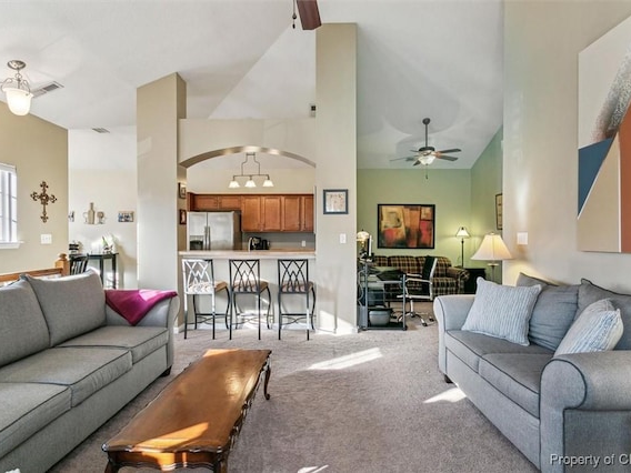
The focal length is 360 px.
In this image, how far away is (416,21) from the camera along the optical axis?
4.91 metres

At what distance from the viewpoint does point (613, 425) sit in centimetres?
170

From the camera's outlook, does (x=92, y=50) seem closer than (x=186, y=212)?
Yes

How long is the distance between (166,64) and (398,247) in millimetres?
6036

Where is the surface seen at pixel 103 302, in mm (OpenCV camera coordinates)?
(-1866, 582, 3201)

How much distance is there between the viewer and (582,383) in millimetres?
1625

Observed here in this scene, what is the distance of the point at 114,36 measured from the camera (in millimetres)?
3956

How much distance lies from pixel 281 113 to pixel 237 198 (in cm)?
222

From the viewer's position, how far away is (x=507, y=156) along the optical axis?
4.07 meters

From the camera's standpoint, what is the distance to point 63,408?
191 cm

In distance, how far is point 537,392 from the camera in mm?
1856

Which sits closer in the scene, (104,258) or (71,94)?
(71,94)

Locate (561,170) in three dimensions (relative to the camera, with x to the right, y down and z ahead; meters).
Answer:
(2.13, -0.57, 3.16)

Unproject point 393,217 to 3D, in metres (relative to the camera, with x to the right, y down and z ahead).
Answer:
(1.85, -0.46, 8.61)

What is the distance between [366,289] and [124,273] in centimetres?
584

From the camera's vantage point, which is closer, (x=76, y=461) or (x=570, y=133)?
(x=76, y=461)

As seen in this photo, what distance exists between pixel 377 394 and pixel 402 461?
2.82 ft

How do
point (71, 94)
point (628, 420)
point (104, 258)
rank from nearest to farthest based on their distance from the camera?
1. point (628, 420)
2. point (71, 94)
3. point (104, 258)

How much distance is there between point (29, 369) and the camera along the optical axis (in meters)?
2.12

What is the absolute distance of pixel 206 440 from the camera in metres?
1.50

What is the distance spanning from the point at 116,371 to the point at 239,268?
2288mm

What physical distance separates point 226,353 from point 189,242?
5.10 metres

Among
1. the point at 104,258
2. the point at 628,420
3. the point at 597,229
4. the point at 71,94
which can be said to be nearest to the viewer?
the point at 628,420
